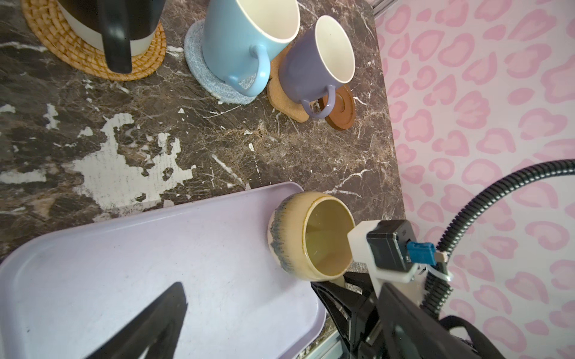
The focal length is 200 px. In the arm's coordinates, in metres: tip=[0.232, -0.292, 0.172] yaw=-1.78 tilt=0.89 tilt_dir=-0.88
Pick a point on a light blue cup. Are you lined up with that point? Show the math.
Light blue cup: pixel (250, 29)
Spot straight below the gripper: (186, 253)
Gap right in the picture ≈ 0.010 m
Gap up in the picture ≈ 0.187 m
Picture right, in the arm's axes = (cos(yaw), sin(yaw)) = (cos(-1.78), sin(-1.78)) = (-0.208, -0.978)
Picture up, in the arm's axes = (-sin(yaw), cos(yaw)) = (0.978, -0.208)
Move = gap right × picture right + gap up × picture up = 0.010 × (-0.208, -0.978) + 0.187 × (0.978, -0.208) = (0.181, -0.049) m
New position = tip + move = (0.232, -0.292) + (0.181, -0.049) = (0.413, -0.341) m
Distance to move = √(0.181² + (-0.049)²) = 0.188 m
Lined up (within 0.02 m)? 0.188 ≥ 0.02, so no
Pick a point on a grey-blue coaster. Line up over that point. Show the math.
Grey-blue coaster: pixel (222, 91)
Spot straight below the gripper: (186, 253)
Gap right in the picture ≈ 0.027 m
Gap up in the picture ≈ 0.188 m
Picture right, in the arm's axes = (cos(yaw), sin(yaw)) = (cos(-1.78), sin(-1.78)) = (-0.208, -0.978)
Picture up, in the arm's axes = (-sin(yaw), cos(yaw)) = (0.978, -0.208)
Move = gap right × picture right + gap up × picture up = 0.027 × (-0.208, -0.978) + 0.188 × (0.978, -0.208) = (0.178, -0.066) m
New position = tip + move = (0.232, -0.292) + (0.178, -0.066) = (0.410, -0.358) m
Distance to move = √(0.178² + (-0.066)²) = 0.190 m
Already lined up (within 0.02 m)? 0.190 ≥ 0.02, so no
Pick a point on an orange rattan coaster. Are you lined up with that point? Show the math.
Orange rattan coaster: pixel (46, 21)
Spot straight below the gripper: (186, 253)
Gap right in the picture ≈ -0.130 m
Gap up in the picture ≈ 0.191 m
Picture right, in the arm's axes = (cos(yaw), sin(yaw)) = (cos(-1.78), sin(-1.78)) = (-0.208, -0.978)
Picture up, in the arm's axes = (-sin(yaw), cos(yaw)) = (0.978, -0.208)
Move = gap right × picture right + gap up × picture up = -0.130 × (-0.208, -0.978) + 0.191 × (0.978, -0.208) = (0.214, 0.087) m
New position = tip + move = (0.232, -0.292) + (0.214, 0.087) = (0.446, -0.205) m
Distance to move = √(0.214² + 0.087²) = 0.231 m
Lined up (within 0.02 m)? 0.231 ≥ 0.02, so no
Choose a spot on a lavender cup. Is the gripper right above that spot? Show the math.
Lavender cup: pixel (318, 64)
Spot straight below the gripper: (186, 253)
Gap right in the picture ≈ 0.120 m
Gap up in the picture ≈ 0.219 m
Picture right, in the arm's axes = (cos(yaw), sin(yaw)) = (cos(-1.78), sin(-1.78)) = (-0.208, -0.978)
Picture up, in the arm's axes = (-sin(yaw), cos(yaw)) = (0.978, -0.208)
Move = gap right × picture right + gap up × picture up = 0.120 × (-0.208, -0.978) + 0.219 × (0.978, -0.208) = (0.189, -0.163) m
New position = tip + move = (0.232, -0.292) + (0.189, -0.163) = (0.421, -0.455) m
Distance to move = √(0.189² + (-0.163)²) = 0.250 m
Lined up (within 0.02 m)? 0.250 ≥ 0.02, so no
